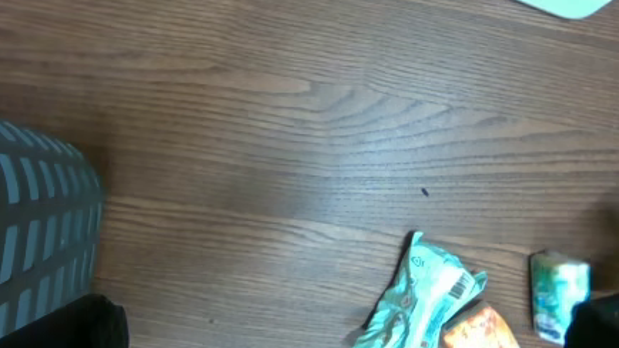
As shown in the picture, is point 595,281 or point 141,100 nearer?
point 141,100

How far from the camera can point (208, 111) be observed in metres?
0.41

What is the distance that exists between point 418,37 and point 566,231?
9.16 inches

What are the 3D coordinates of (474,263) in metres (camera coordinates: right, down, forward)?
(0.153, 0.083, 0.423)

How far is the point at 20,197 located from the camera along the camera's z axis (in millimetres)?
229

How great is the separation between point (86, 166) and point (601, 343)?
1.197ft

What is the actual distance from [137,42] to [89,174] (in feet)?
0.40

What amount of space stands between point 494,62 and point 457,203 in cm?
13.7

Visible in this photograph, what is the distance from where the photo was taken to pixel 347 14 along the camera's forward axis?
411 millimetres

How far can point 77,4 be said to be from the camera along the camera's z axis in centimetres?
39.7

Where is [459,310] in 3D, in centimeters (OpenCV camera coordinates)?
(13.9, 12.6, 42.2)

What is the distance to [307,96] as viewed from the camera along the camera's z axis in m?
0.41

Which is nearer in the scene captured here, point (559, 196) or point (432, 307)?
point (432, 307)

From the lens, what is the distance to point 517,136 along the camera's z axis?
0.42 m

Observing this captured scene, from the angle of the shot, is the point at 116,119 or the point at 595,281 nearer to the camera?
the point at 116,119

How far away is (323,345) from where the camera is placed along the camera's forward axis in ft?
1.36

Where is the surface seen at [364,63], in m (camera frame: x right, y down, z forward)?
(0.050, -0.100, 0.412)

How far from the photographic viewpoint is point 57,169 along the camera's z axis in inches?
11.45

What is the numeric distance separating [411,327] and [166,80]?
0.967 feet

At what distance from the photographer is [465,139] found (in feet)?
1.38

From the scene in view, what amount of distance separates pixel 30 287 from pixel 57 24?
0.791ft
